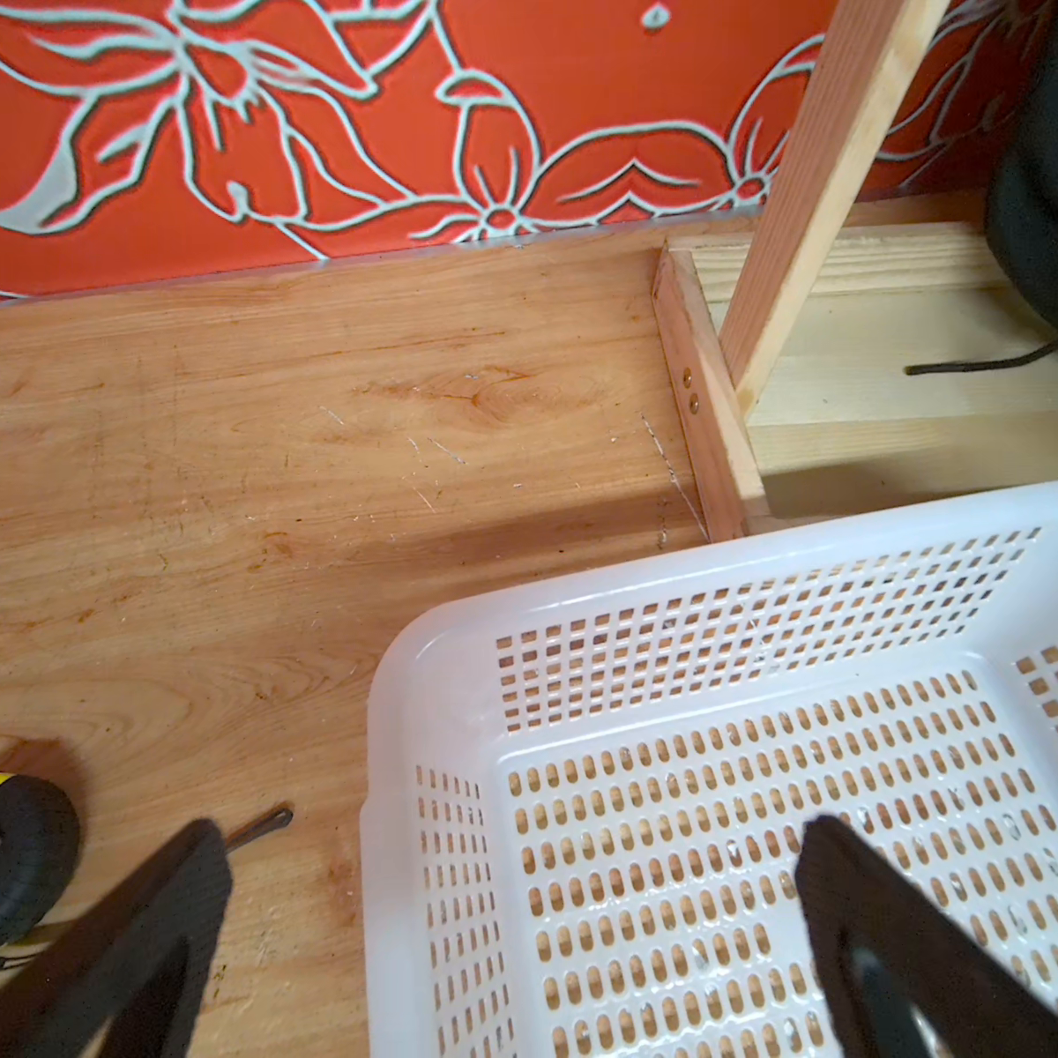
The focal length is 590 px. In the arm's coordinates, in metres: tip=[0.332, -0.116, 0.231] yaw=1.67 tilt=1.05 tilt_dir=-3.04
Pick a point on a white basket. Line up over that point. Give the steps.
White basket: pixel (840, 541)
Going straight down, the gripper lands at: (508, 898)
Error right in the image ≈ 0.136 m
Error up in the image ≈ 0.112 m
Image right, in the arm's axes = (cos(yaw), sin(yaw)) = (cos(1.67), sin(1.67)) = (-0.099, 0.995)
Image up, in the arm's axes = (-sin(yaw), cos(yaw)) = (-0.995, -0.099)
Move = error right × image right + error up × image up = 0.136 × (-0.099, 0.995) + 0.112 × (-0.995, -0.099) = (-0.125, 0.124) m
Target = tip + move = (0.332, -0.116) + (-0.125, 0.124) = (0.207, 0.008) m
Length of the move = √((-0.125)² + 0.124²) = 0.176 m
Lined up already (within 0.02 m)? 0.176 ≥ 0.02, so no
